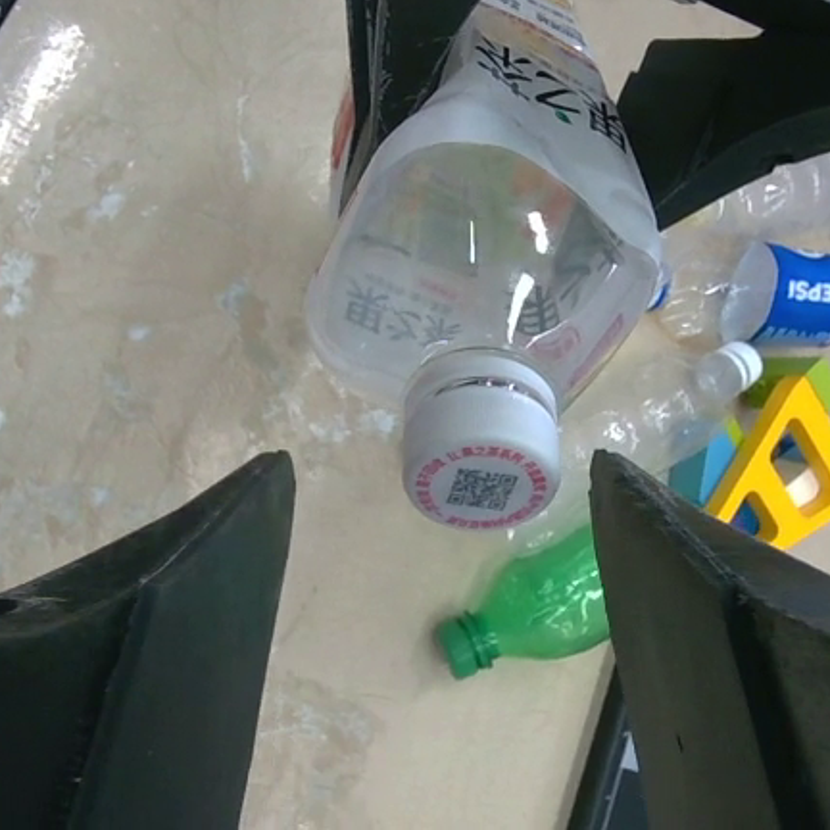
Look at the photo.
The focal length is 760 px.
Compared with the gripper, is the green bottle farther left? Write 1 for yes and 0 for no.
0
Which 3D move takes the green bottle at pixel (540,610) to the white bottle cap at pixel (742,354), stated as camera left/right, up/down and forward/back distances? (in cm)
13.6 cm to the right / 13.4 cm up / 8.3 cm forward.
